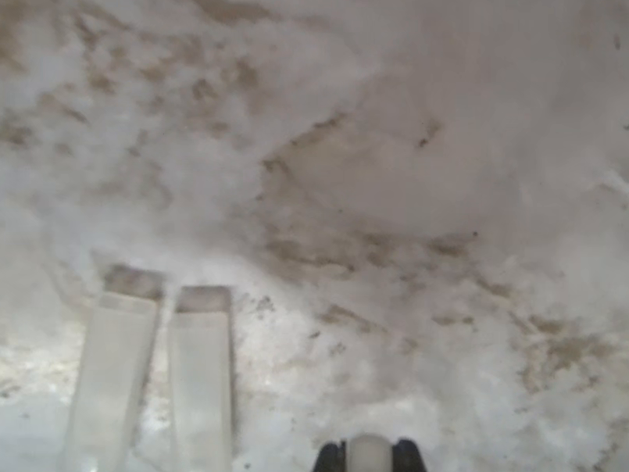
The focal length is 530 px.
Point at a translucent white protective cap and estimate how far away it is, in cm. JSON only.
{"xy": [201, 320], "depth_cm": 10.6}
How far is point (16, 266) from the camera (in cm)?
10.0
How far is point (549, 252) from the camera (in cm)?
11.5
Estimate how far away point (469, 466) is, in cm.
13.2
